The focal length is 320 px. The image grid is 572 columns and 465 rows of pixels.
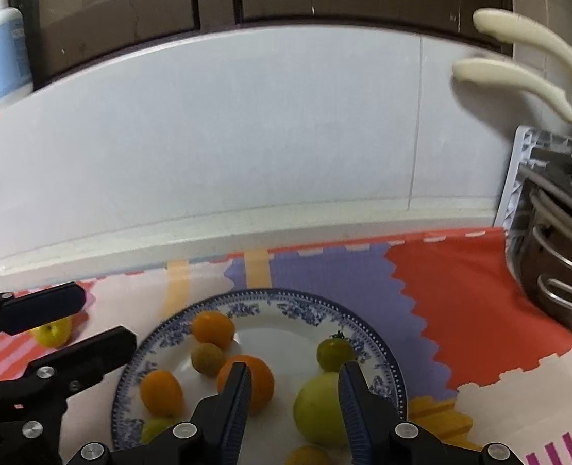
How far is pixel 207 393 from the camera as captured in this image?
0.211 meters

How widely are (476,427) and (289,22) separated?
40.9 cm

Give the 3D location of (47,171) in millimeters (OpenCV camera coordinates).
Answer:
(-264, -81, 279)

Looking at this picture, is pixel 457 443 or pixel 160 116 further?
pixel 160 116

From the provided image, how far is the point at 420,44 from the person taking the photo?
25.4 cm

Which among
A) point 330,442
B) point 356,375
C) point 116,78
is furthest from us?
point 116,78

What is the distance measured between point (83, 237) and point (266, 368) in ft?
0.909

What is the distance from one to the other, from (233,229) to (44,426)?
275 millimetres

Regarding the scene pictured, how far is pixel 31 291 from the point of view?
331 millimetres

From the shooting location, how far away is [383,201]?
34.3 centimetres

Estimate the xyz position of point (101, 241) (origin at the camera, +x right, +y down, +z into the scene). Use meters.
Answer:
(-0.218, 0.003, 0.332)

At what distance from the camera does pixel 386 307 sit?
0.918ft

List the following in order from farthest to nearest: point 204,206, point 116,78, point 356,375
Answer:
point 204,206, point 116,78, point 356,375

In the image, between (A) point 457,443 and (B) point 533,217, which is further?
(B) point 533,217

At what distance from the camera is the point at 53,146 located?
0.266 meters

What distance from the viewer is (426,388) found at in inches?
7.93

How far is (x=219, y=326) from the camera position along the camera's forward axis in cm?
24.1

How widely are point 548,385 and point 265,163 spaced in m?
0.337

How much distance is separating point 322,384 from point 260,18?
1.144 feet

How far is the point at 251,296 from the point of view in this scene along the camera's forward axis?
28.7 centimetres

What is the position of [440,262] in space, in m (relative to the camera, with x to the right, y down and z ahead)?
(0.172, 0.028, 0.323)

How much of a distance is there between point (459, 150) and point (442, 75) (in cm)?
9.0

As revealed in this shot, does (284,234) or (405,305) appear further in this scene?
(284,234)
